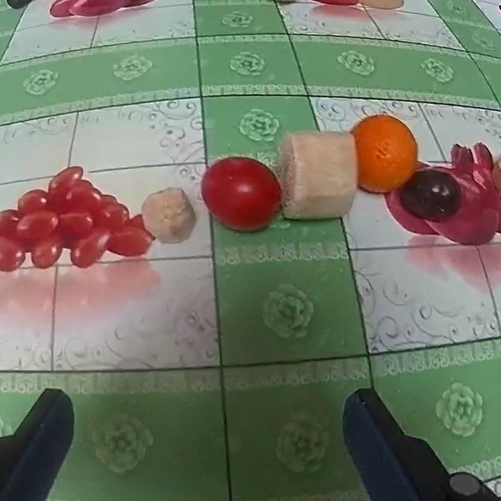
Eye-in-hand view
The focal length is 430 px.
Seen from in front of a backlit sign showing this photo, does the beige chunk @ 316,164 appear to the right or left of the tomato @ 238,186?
Right.

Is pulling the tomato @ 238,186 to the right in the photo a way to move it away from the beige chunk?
No.

